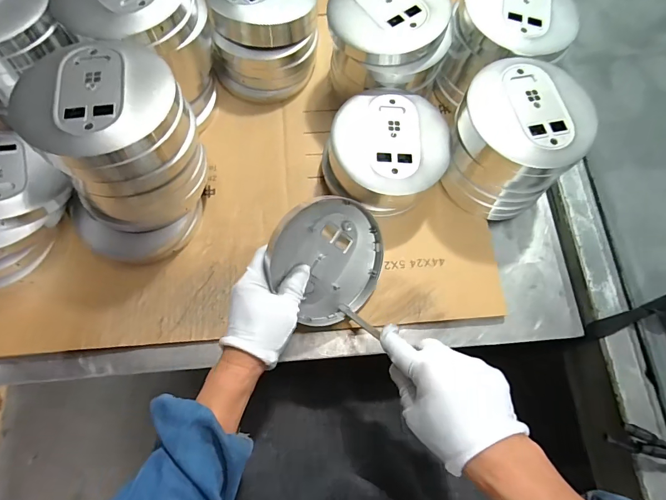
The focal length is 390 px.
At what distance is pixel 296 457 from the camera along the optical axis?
0.442m

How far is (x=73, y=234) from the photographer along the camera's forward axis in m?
0.431

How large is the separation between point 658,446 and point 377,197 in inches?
14.34

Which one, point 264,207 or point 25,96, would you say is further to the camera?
point 264,207

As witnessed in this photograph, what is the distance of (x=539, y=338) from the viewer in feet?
1.452

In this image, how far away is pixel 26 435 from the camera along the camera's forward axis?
97.9cm

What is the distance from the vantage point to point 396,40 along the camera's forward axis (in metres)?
0.409

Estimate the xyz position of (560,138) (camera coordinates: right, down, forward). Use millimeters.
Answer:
(218, -106, 376)

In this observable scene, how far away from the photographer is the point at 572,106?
0.389 metres

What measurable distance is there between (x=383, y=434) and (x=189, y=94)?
46.5cm

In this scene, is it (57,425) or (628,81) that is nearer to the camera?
(628,81)

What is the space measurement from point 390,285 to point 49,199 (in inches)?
14.77

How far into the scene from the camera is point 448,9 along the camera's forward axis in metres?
0.411

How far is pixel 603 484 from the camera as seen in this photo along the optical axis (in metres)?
0.438

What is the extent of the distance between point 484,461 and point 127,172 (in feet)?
1.270

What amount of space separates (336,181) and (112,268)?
0.275 m

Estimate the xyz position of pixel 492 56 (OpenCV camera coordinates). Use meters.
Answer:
(0.183, -0.223, 0.451)

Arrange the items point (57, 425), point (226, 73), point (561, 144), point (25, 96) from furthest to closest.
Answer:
1. point (57, 425)
2. point (226, 73)
3. point (561, 144)
4. point (25, 96)

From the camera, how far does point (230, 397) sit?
1.089 feet

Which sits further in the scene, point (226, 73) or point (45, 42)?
point (226, 73)

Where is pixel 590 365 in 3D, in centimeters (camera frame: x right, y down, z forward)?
(29.0, 13.1, 44.4)

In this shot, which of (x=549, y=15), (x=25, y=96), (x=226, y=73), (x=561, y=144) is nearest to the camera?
(x=25, y=96)

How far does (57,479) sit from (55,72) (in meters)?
1.076
